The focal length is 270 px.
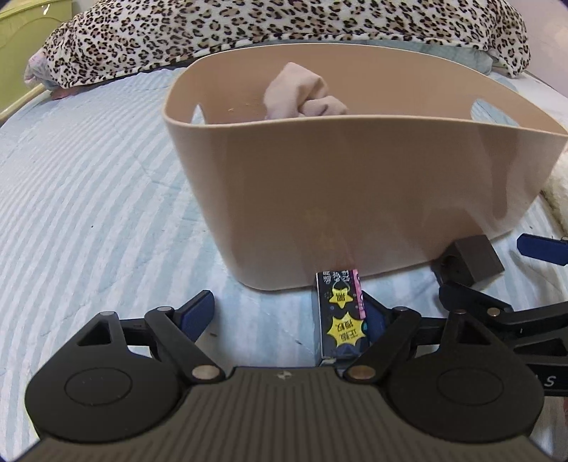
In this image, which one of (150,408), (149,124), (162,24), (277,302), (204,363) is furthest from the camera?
(162,24)

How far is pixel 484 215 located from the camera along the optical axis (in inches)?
5.36

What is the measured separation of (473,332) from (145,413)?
104 mm

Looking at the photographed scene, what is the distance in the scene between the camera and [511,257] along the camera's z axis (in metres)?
0.172

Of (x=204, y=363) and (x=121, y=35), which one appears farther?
(x=121, y=35)

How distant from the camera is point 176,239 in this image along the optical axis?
187 mm

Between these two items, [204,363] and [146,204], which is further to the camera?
[146,204]

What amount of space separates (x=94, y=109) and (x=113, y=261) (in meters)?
0.429

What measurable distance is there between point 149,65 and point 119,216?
52.7cm

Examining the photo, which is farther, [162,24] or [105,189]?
[162,24]

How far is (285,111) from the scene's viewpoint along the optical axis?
20.3 centimetres

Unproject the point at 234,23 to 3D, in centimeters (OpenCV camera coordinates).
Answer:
(-11.0, -45.4, 43.9)

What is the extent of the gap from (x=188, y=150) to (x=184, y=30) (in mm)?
587

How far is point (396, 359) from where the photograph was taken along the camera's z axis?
66 mm

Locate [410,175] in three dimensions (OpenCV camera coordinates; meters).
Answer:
(0.050, -0.022, 0.096)

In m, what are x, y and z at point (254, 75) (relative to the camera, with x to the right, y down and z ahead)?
(-0.030, -0.150, 0.223)

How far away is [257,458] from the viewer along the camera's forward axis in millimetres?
35

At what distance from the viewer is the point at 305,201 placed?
0.329 ft

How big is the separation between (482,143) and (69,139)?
20.01 inches

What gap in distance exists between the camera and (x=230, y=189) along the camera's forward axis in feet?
0.314

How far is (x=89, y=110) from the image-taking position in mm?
392

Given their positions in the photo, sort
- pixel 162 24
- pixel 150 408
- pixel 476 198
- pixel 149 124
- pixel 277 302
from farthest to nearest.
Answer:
pixel 162 24 → pixel 149 124 → pixel 277 302 → pixel 476 198 → pixel 150 408

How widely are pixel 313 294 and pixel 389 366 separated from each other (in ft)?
0.295
